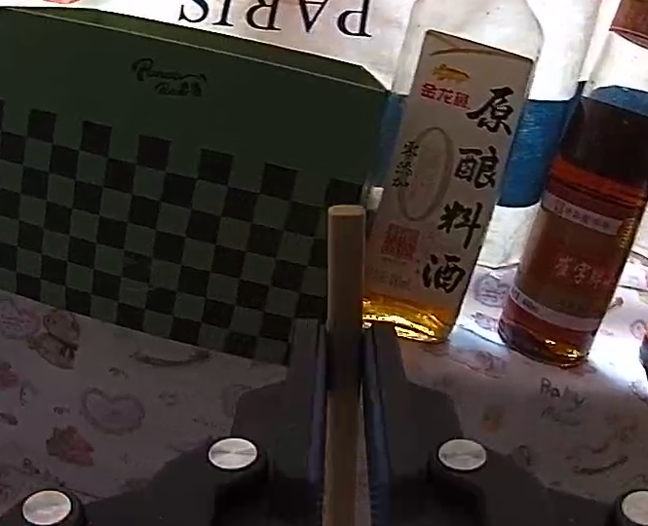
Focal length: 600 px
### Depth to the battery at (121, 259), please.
This photo doesn't show any battery.

### Is a green checkered box visible?
yep

